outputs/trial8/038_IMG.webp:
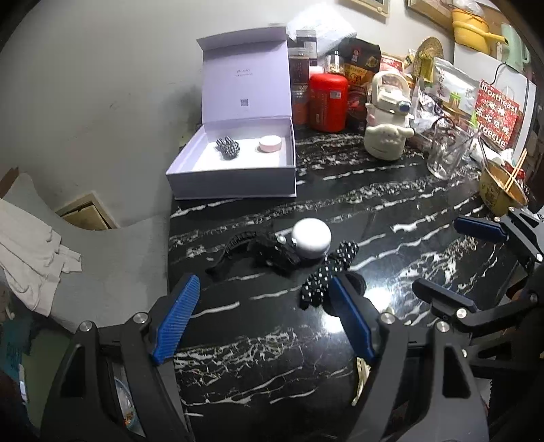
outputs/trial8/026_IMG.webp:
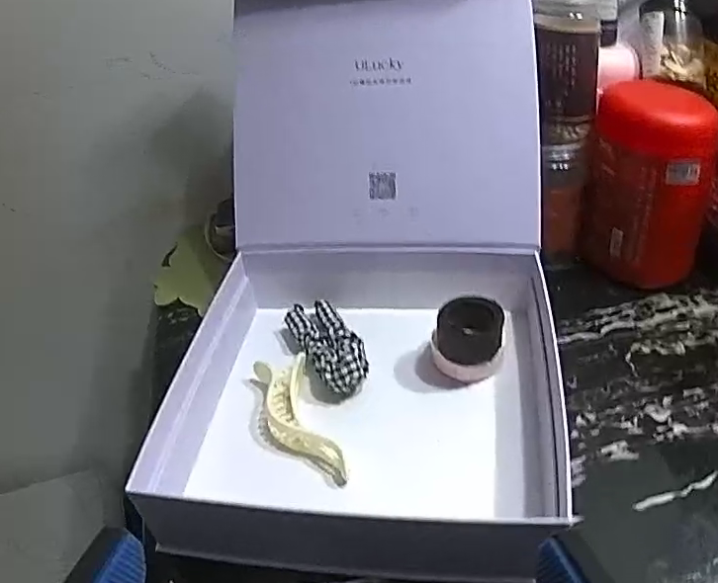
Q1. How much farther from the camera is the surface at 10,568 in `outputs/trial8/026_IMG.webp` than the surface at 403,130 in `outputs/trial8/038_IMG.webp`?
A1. 28.9 cm

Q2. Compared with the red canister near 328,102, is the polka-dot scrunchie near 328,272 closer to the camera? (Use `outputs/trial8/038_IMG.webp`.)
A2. yes

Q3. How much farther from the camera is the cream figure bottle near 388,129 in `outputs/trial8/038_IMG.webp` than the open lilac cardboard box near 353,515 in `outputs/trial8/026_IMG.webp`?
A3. 6.6 cm

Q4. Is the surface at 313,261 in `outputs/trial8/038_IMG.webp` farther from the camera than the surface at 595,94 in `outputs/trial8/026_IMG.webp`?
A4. no

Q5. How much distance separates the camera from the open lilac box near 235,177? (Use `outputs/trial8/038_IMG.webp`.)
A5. 32.6 cm

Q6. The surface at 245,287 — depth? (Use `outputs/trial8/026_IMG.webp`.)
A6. 45.9 cm

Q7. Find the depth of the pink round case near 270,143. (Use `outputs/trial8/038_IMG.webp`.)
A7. 43.3 cm

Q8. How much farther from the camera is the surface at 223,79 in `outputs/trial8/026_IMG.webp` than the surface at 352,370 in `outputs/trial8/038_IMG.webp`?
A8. 37.4 cm

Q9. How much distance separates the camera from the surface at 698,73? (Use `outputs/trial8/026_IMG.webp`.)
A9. 43.0 cm

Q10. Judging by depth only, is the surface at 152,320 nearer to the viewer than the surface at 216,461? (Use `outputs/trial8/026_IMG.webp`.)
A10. no

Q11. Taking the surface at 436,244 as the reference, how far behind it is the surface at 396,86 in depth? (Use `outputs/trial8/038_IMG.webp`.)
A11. 5.8 cm

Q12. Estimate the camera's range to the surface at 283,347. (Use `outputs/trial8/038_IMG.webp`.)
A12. 18.9 cm

